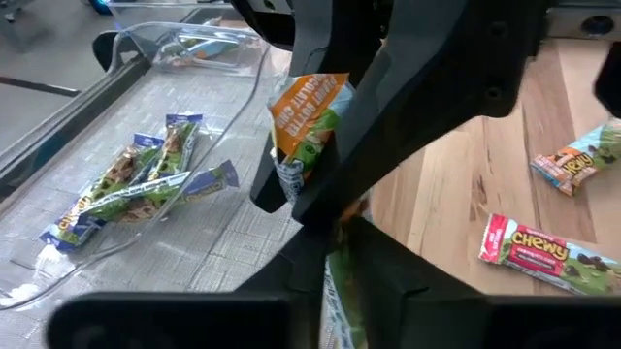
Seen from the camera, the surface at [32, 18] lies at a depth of 288cm.
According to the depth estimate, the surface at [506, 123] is 33cm from the camera.
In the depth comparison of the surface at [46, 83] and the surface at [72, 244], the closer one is the surface at [72, 244].
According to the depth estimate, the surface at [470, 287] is 6cm from the camera.
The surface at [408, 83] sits 8cm from the camera.
